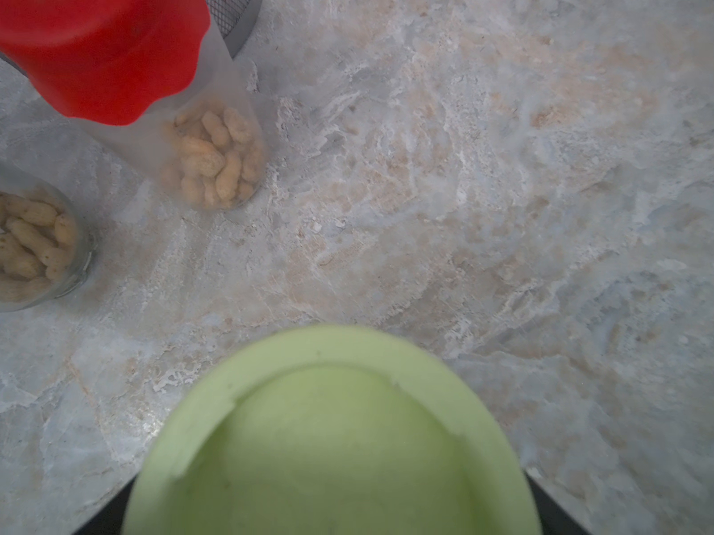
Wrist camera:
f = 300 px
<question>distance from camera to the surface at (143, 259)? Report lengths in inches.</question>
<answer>About 7.9 in.</answer>
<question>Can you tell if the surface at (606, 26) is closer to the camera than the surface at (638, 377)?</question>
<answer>No.</answer>
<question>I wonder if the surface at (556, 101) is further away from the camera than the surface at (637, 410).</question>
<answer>Yes.</answer>
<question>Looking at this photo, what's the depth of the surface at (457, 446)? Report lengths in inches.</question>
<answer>About 2.6 in.</answer>
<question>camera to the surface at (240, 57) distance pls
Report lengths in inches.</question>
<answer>About 9.1 in.</answer>
